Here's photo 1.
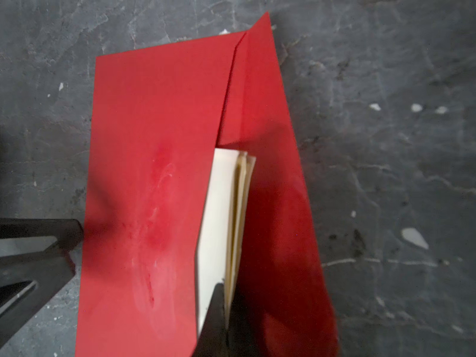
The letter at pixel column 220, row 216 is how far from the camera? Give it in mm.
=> ~102 millimeters
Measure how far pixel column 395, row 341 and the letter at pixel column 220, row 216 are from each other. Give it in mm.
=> ~85 millimeters
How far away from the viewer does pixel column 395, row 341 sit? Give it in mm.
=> ~81 millimeters
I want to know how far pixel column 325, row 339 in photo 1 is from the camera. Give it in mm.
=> ~88 millimeters
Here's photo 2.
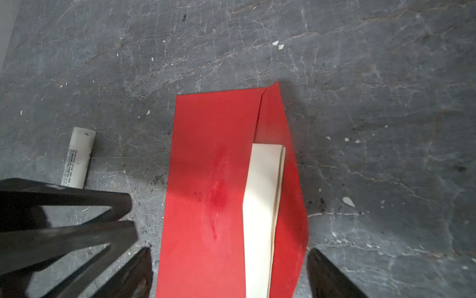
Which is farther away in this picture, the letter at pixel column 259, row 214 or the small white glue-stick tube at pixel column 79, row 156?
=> The small white glue-stick tube
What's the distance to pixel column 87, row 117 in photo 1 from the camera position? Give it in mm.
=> ~140 millimeters
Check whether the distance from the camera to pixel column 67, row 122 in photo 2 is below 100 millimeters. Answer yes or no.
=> No
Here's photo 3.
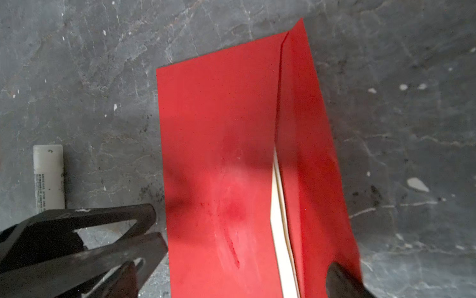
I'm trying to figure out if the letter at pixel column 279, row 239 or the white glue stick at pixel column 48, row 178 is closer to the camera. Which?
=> The letter
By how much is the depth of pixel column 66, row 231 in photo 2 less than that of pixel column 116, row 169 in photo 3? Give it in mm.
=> 107 millimeters
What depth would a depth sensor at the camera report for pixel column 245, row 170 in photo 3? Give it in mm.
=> ~147 millimeters
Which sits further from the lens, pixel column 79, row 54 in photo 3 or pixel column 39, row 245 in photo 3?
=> Pixel column 79, row 54 in photo 3
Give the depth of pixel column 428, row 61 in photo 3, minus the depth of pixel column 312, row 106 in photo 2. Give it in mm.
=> -63 millimeters
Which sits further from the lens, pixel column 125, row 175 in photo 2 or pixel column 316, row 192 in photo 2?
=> Pixel column 125, row 175 in photo 2
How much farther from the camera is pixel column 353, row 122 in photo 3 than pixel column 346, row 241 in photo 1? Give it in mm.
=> 34 millimeters
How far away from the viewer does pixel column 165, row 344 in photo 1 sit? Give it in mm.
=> ~113 millimeters
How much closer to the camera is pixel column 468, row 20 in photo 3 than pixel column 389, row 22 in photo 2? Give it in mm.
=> 59 millimeters
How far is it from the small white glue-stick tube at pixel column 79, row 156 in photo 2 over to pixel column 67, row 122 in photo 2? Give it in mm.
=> ~98 millimeters
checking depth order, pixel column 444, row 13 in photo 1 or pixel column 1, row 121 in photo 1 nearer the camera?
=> Pixel column 444, row 13 in photo 1
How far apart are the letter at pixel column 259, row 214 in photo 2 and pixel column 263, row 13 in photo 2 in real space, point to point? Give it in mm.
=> ~193 millimeters
